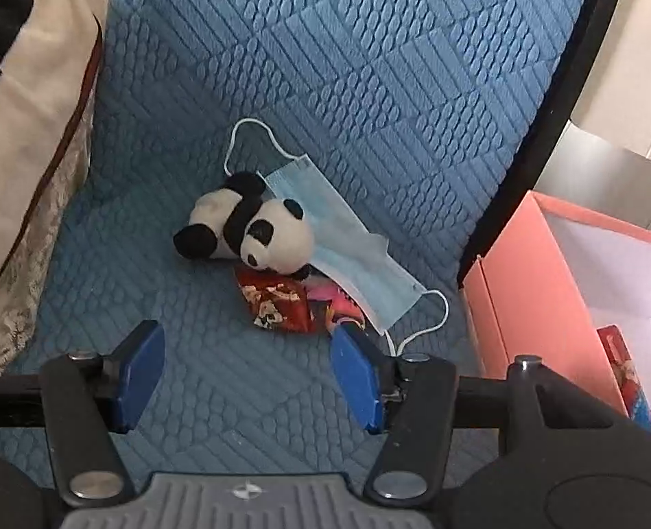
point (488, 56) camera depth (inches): 14.6
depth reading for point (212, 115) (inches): 15.8
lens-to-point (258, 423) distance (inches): 13.0
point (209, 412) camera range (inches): 12.7
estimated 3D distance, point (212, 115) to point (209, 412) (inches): 9.2
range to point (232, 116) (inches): 15.9
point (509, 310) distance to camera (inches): 16.7
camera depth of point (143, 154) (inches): 16.1
